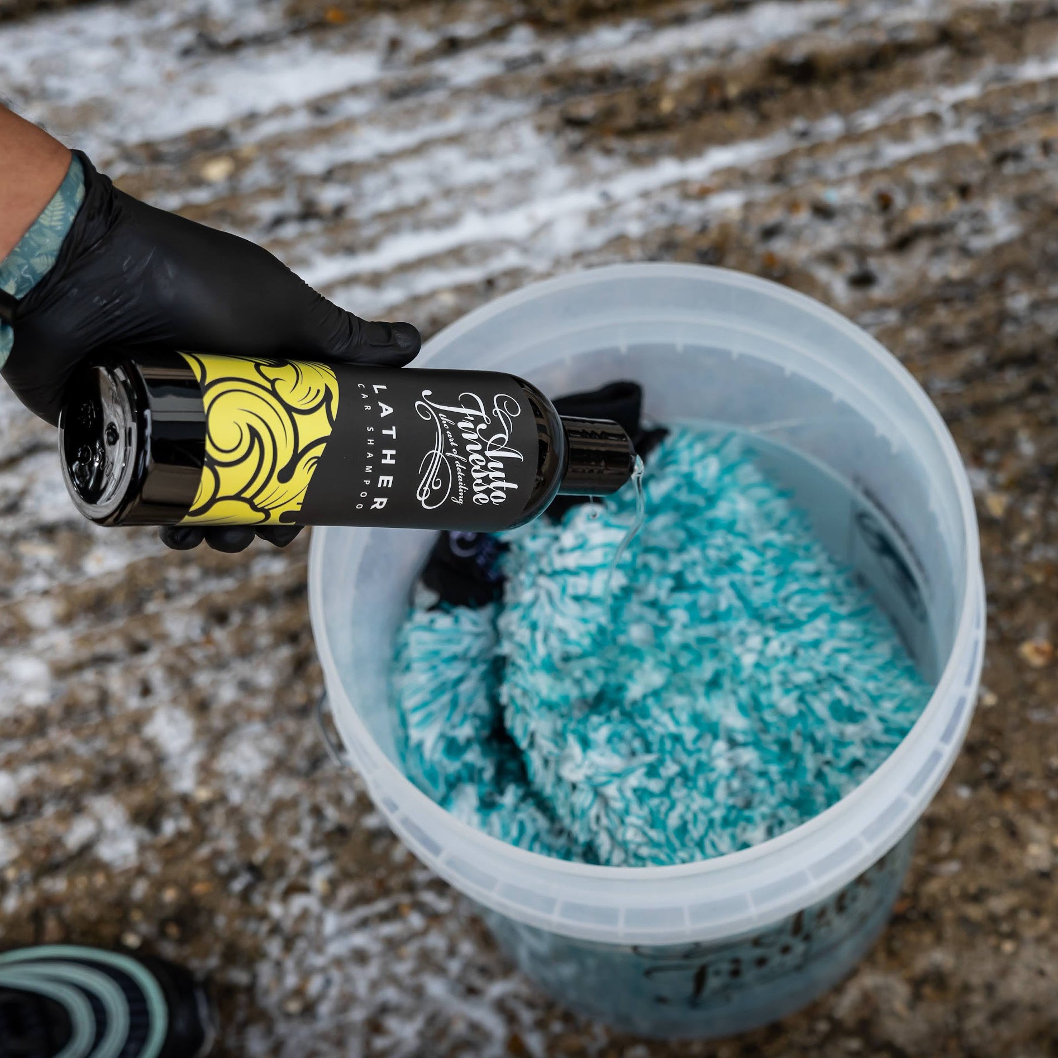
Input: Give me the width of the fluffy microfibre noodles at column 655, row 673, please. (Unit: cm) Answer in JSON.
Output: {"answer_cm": 18.5}
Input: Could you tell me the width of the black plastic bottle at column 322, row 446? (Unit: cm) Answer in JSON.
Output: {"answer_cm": 5.9}
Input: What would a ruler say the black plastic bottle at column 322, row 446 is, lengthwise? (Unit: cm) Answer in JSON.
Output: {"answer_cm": 21.5}
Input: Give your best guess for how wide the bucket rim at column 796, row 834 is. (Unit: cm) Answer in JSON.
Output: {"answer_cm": 28.8}
